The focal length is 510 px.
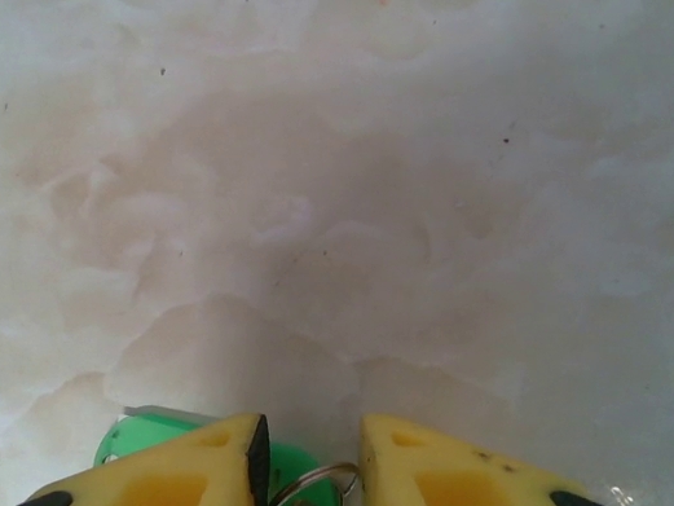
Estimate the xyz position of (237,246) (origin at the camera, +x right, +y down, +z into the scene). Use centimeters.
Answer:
(-1.9, -0.1, 9.6)

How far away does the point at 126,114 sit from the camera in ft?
0.32

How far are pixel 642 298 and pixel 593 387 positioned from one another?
0.056 feet

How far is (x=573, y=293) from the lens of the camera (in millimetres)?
89

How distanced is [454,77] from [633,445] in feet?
0.23

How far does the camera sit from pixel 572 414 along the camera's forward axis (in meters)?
0.09

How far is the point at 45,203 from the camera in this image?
10.1 centimetres

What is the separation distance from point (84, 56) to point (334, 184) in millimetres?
57

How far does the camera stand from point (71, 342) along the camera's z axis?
101 millimetres

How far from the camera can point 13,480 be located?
10.4 centimetres

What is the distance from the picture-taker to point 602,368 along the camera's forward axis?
8.9 centimetres

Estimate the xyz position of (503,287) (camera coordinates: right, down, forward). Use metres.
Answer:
(0.029, 0.006, 0.090)

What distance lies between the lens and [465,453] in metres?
0.07

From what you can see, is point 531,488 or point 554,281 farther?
point 554,281

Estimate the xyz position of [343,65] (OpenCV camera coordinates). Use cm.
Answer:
(0.1, -3.4, 9.2)

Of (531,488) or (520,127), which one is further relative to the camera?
(520,127)

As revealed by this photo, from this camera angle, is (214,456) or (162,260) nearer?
(214,456)

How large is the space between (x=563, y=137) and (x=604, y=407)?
1.83 inches

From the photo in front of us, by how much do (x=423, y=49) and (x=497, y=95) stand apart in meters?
0.01

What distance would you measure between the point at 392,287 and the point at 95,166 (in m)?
0.06

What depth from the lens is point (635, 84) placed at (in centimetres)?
8.6
